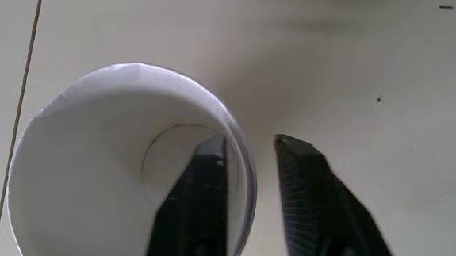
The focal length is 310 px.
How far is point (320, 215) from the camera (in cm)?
6.5
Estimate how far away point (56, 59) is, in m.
0.187
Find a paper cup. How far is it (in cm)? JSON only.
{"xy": [101, 155], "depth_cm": 12.8}
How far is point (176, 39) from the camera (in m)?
0.177
